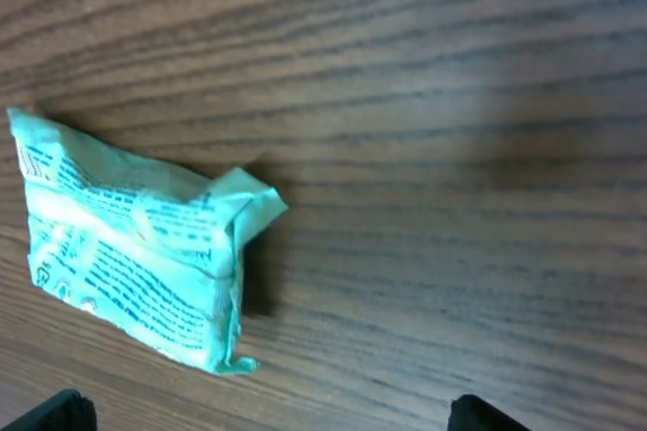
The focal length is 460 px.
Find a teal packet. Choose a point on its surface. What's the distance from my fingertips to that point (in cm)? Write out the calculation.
Where the fingertips would meet: at (279, 416), depth ~ 9.5 cm
Teal packet: at (142, 228), depth ~ 14.2 cm
Ahead = object depth - fingertip depth = 14.2 - 9.5 = 4.7 cm
Right of the fingertips ~ -4.3 cm
Down from the fingertips ~ -4.1 cm
Total distance = sqrt(ahead**2 + right**2 + down**2) = sqrt(4.7**2 + (-4.3)**2 + (-4.1)**2) = 7.6 cm
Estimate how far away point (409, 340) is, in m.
0.156
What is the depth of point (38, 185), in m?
0.167
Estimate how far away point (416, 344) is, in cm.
15.6
